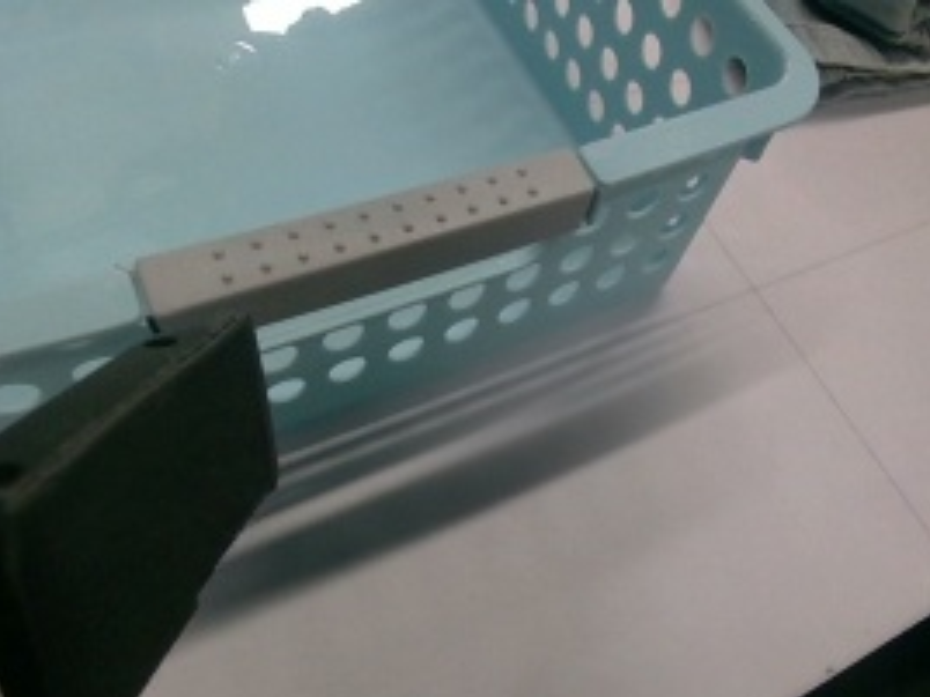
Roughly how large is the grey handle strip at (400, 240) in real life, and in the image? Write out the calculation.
Physical size ~ 7.9 cm
Edges: (143, 307), (597, 190)
Apparent size = sqrt((597 - 143)**2 + (307 - 190)**2) = 469 px
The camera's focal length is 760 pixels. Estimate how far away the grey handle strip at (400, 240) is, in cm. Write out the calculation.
Depth = focal length * physical size / apparent size = 760 * 7.9 / 469 = 12.8 cm
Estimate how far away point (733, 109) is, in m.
0.156
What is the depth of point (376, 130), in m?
0.244
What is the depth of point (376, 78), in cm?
25.4
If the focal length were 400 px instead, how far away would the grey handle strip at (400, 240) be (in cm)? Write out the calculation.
Depth = focal length * physical size / apparent size = 400 * 7.9 / 469 = 6.7 cm
